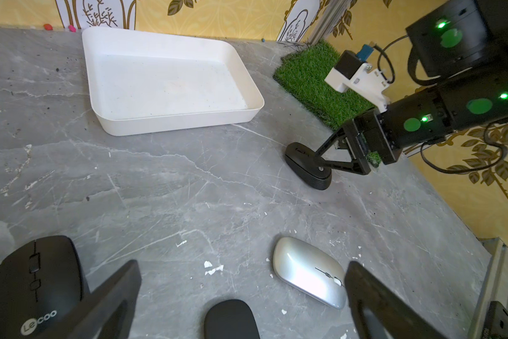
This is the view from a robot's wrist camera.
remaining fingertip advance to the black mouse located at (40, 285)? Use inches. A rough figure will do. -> 2in
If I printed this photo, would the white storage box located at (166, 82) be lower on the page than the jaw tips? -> No
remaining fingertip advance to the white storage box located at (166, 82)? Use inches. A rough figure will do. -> 14in
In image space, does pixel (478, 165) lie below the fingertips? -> No
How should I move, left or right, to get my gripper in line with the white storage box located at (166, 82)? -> Left
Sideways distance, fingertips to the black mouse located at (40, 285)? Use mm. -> 165mm left
